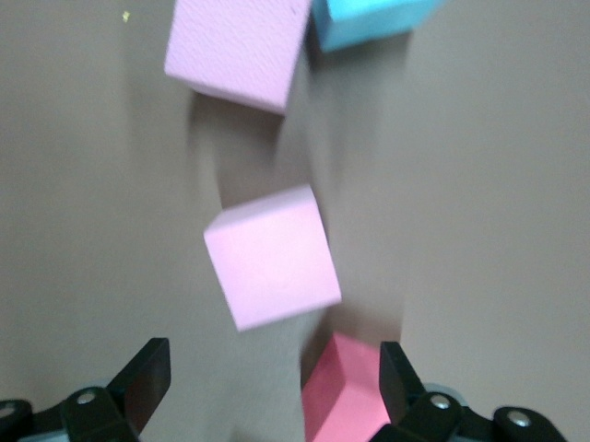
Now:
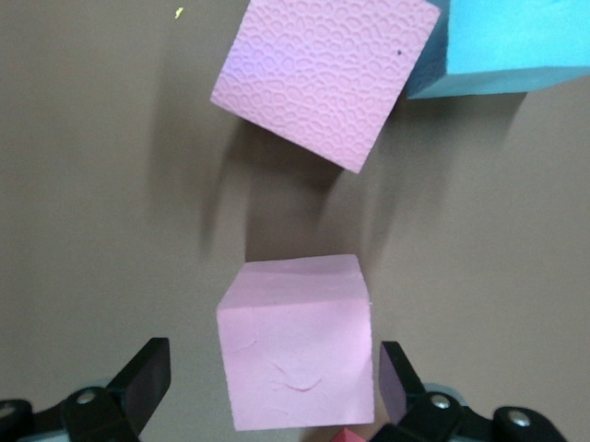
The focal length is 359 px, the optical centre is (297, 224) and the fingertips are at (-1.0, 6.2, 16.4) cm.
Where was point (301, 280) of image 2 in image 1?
[266, 205]
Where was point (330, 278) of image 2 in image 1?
[286, 196]
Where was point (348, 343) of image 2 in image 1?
[308, 241]
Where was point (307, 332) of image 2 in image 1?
[275, 239]
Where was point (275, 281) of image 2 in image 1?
[245, 209]
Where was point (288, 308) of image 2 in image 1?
[256, 220]
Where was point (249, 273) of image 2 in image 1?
[226, 212]
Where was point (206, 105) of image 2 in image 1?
[164, 86]
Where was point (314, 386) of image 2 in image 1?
[289, 281]
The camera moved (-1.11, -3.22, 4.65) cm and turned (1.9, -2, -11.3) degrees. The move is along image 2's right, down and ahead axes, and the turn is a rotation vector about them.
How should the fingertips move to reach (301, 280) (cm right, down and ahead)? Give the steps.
Same point in image 1: (266, 205)
Lens distortion: small
Without the rotation = (266, 205) rotated by (-1.9, 2, 11.3) degrees = (282, 212)
Disparity in y = 212 - 280 = -68 px
Pixels from centre = 212 - 224 = -12 px
Depth = (focal length × move down - pixels from centre × move ahead) / disparity = (359 × (-3.22) - (-12) × 4.65) / (-68) = (-1155.98 - (-55.8)) / (-68) = -1100.18 / (-68) = 16.2 cm
Right of the camera = (x - centre x) × depth / focal length = (301 - 297) × 16.2 / 359 = 0.2 cm
Down from the camera = (y - centre y) × depth / focal length = (280 - 224) × 16.2 / 359 = 2.5 cm
Offset = (right, down, depth) - fingertips = (0.2, 2.5, 16.2) - (-1.0, 6.2, 16.4) = (1.2, -3.7, -0.2) cm
Would the fingertips close on that exact spot? no
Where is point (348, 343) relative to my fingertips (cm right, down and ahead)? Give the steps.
Same point in image 1: (308, 241)
Lens distortion: small
Without the rotation = (308, 241) rotated by (-1.9, 2, 11.3) degrees = (316, 256)
Disparity in y = 256 - 343 = -87 px
Pixels from centre = 256 - 224 = 32 px
Depth = (focal length × move down - pixels from centre × move ahead) / disparity = (359 × (-3.22) - 32 × 4.65) / (-87) = (-1155.98 - 148.8) / (-87) = -1304.78 / (-87) = 15.0 cm
Right of the camera = (x - centre x) × depth / focal length = (348 - 297) × 15.0 / 359 = 2.1 cm
Down from the camera = (y - centre y) × depth / focal length = (343 - 224) × 15.0 / 359 = 5.0 cm
Offset = (right, down, depth) - fingertips = (2.1, 5.0, 15.0) - (-1.0, 6.2, 16.4) = (3.1, -1.2, -1.4) cm
Would the fingertips close on that exact spot? maybe
